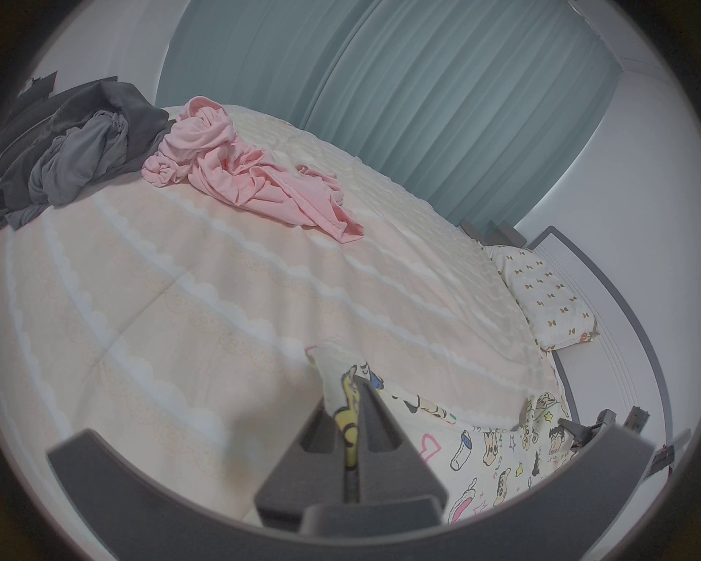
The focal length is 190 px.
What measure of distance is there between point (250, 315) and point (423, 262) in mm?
295

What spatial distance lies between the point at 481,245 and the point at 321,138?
1189 mm

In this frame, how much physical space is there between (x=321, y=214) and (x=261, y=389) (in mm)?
220

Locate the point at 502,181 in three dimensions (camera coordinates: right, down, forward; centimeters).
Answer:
(109.3, -70.6, 102.2)

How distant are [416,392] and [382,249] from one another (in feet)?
0.750

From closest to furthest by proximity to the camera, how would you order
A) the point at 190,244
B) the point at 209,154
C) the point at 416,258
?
1. the point at 190,244
2. the point at 209,154
3. the point at 416,258

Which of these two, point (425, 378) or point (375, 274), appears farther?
point (375, 274)

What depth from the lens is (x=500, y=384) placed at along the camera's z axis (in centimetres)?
24.0

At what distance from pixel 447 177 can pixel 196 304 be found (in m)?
1.395

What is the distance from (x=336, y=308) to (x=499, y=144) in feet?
4.838

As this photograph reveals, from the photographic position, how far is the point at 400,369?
0.174m

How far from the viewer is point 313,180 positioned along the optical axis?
0.976 ft

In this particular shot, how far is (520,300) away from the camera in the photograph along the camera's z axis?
25.05 inches

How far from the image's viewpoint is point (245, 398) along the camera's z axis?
10.1 cm

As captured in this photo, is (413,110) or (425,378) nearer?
(425,378)

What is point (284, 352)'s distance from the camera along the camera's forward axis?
0.135 metres

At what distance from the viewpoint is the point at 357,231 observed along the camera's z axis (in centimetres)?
30.2

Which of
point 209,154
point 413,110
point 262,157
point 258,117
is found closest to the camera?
point 209,154

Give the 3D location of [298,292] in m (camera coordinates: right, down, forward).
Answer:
(-0.049, 0.012, 0.178)

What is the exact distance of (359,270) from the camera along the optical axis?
0.250m

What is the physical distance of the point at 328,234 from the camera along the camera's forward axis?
266 mm

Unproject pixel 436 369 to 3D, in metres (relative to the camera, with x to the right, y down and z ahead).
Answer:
(0.101, 0.104, 0.195)
